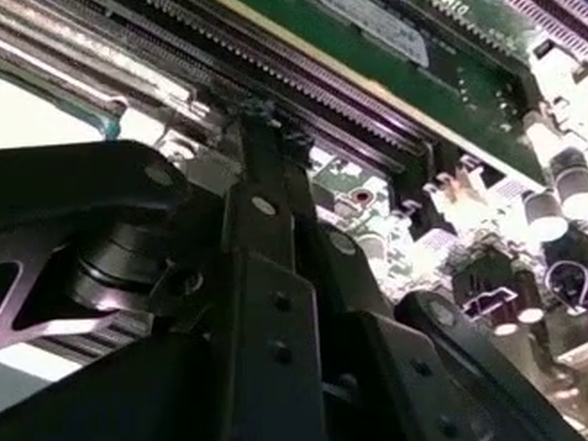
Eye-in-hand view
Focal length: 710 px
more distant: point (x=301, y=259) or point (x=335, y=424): point (x=301, y=259)
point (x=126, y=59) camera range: 14.0 centimeters
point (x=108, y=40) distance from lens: 13.6 centimeters
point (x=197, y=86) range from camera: 14.5 centimeters
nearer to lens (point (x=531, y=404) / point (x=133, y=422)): point (x=133, y=422)
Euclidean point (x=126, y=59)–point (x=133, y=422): 8.8 centimeters
